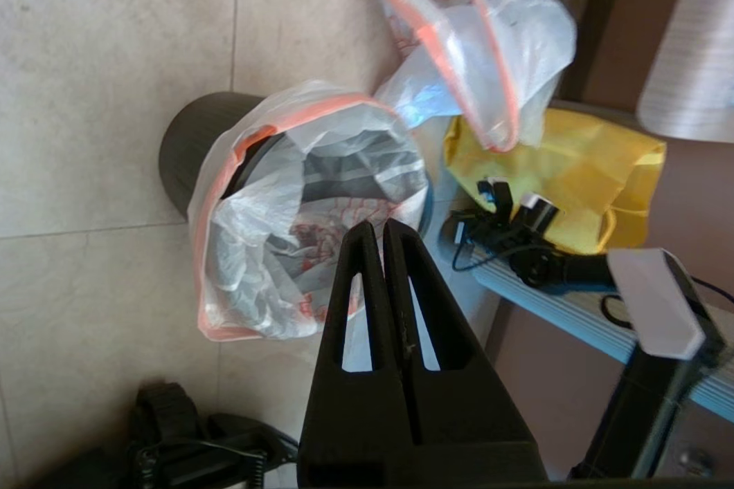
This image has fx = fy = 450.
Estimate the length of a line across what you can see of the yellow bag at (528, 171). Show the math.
Actual size ≈ 36.3 cm
Edge pixels: (444, 151), (650, 200)
Apparent size = √((650 - 444)² + (200 - 151)²) = 212 px
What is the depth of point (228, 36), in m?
0.59
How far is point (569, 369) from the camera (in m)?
1.17
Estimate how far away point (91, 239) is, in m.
0.59
